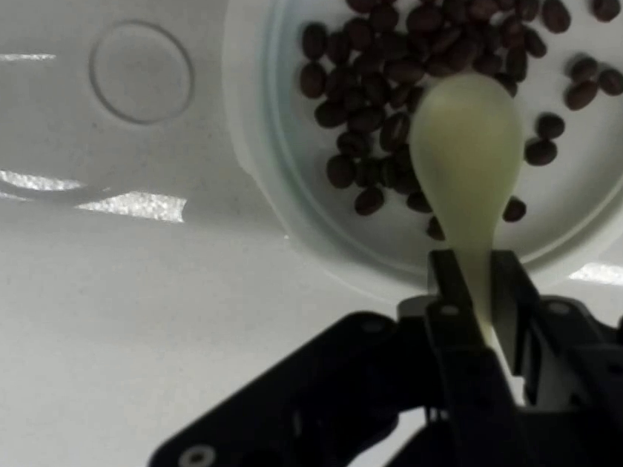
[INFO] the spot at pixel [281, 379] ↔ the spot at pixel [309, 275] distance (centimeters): 8
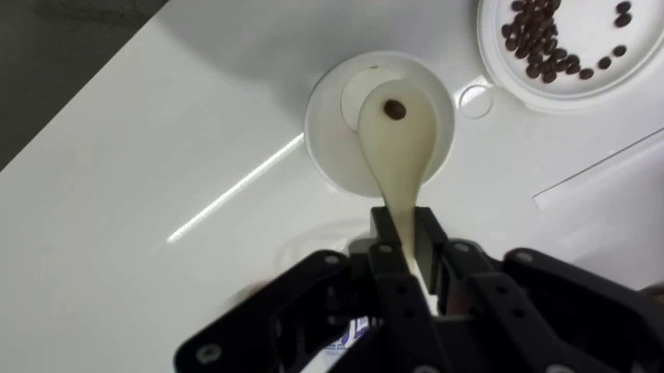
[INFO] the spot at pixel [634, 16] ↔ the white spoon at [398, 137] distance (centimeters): 25
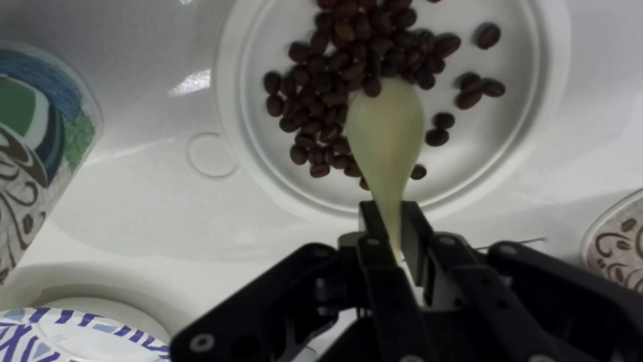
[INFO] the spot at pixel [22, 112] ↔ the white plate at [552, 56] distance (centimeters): 21
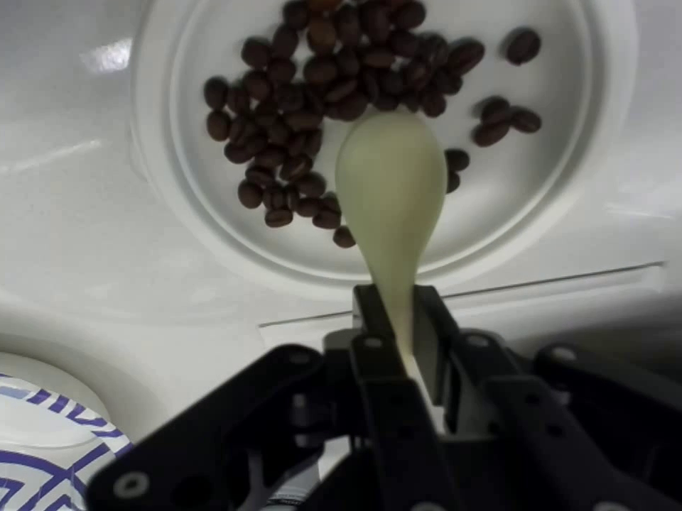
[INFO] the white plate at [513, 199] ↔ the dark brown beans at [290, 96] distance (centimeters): 9
